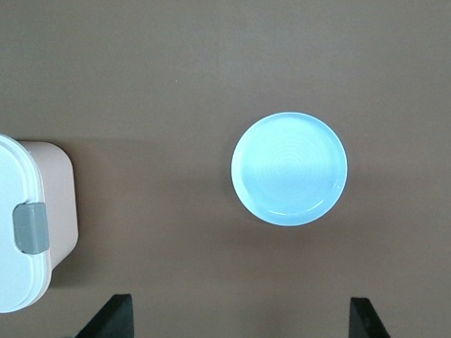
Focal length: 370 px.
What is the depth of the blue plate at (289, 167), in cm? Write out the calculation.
Physical size ~ 18.4 cm
Edge pixels: (248, 209), (329, 128)
Apparent size = sqrt((329 - 248)**2 + (209 - 128)**2) = 115 px
Depth = focal length * physical size / apparent size = 370 * 18.4 / 115 = 59.2 cm
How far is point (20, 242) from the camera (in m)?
0.460
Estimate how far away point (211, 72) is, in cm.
57.8
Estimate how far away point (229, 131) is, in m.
0.595
